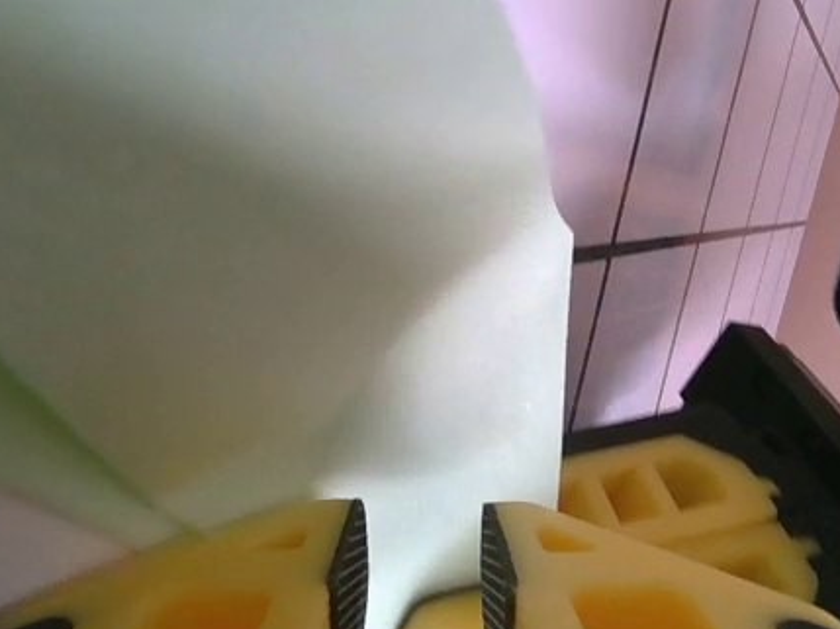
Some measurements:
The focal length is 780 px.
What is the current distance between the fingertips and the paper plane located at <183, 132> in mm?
56 millimeters
